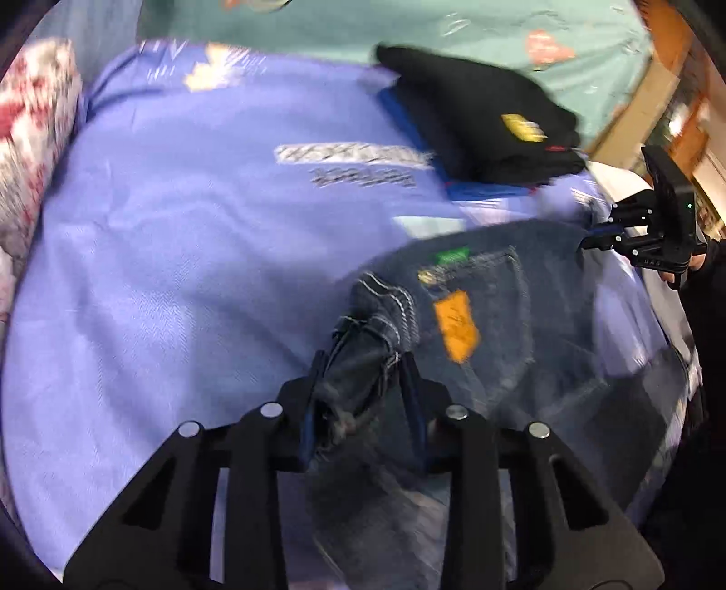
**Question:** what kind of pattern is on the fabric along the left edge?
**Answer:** reddish floral on white

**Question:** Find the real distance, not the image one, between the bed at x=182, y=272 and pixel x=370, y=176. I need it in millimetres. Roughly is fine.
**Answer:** They're about 189 mm apart.

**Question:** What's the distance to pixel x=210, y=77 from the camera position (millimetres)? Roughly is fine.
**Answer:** Estimated at 242 mm.

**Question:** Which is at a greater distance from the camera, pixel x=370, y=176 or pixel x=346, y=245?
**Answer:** Looks like pixel x=370, y=176.

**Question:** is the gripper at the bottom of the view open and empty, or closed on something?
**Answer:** closed on dark denim

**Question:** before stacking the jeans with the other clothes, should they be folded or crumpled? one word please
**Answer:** folded

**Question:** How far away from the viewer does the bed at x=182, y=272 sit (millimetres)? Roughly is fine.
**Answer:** Roughly 170 mm.

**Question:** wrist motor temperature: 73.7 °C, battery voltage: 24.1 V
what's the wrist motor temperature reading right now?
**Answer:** 73.7 °C

